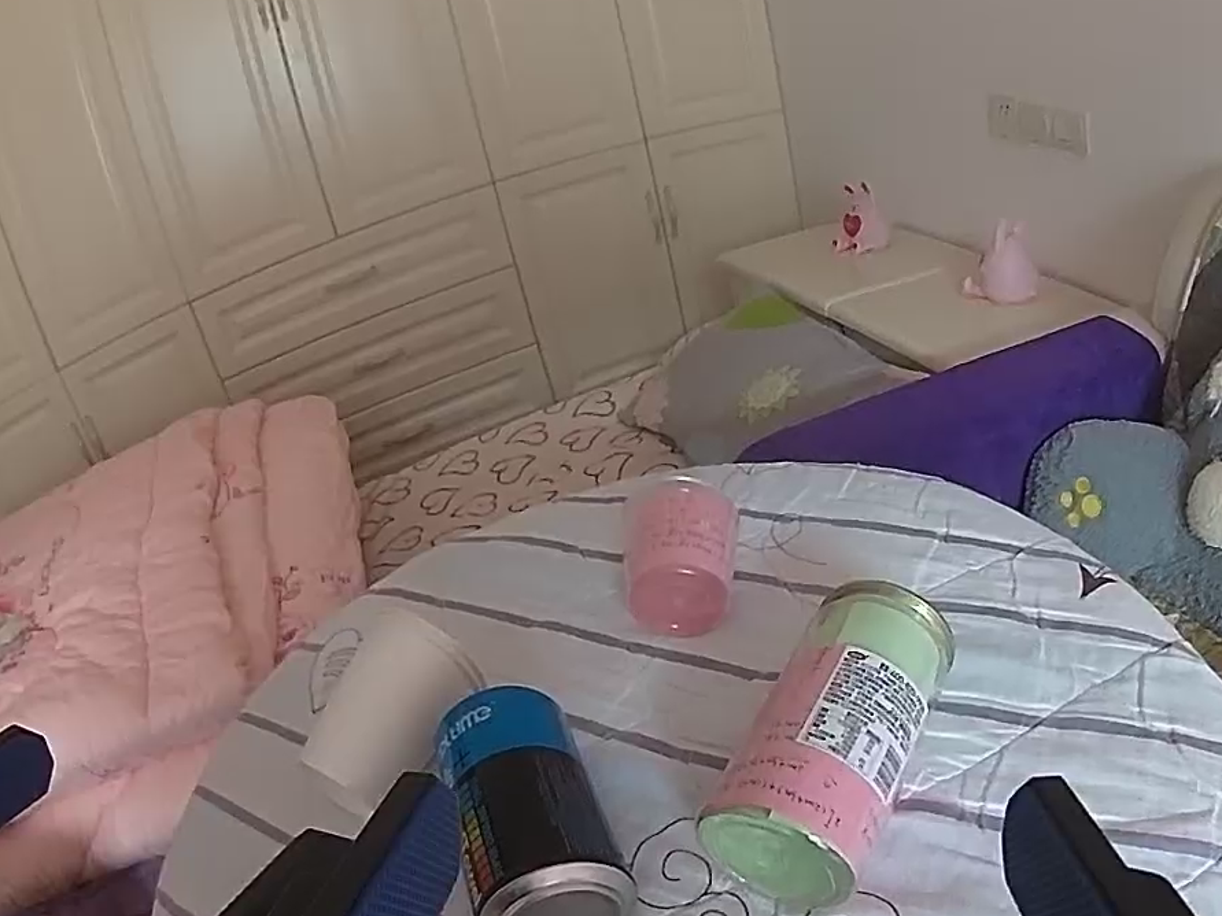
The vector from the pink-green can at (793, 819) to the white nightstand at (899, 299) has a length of 1.35 m.
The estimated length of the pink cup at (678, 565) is 0.09 m.
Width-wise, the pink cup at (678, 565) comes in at 0.06 m.
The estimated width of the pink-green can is 0.06 m.
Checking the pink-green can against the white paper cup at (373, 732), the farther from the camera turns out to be the white paper cup.
